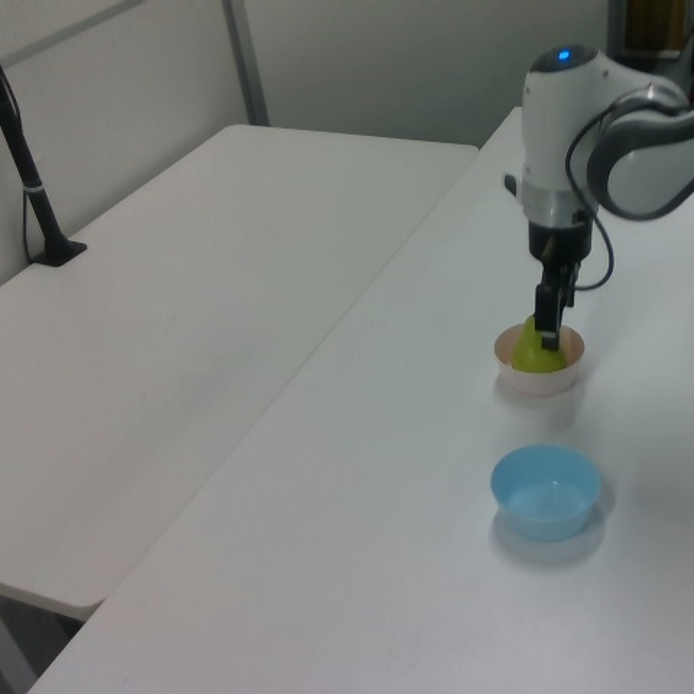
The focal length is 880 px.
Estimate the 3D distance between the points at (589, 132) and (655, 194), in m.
0.121
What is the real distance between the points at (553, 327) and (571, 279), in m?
0.063
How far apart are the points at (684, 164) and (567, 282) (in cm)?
25.4
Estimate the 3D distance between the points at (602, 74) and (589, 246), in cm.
20.7
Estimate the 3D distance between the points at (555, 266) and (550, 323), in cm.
6.6
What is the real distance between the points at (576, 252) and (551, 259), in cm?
2.9
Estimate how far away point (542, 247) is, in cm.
100.8
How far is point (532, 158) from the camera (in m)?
0.946
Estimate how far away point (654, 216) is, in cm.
86.9
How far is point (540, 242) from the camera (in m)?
1.007
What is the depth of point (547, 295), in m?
1.007
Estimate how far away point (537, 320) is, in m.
1.027
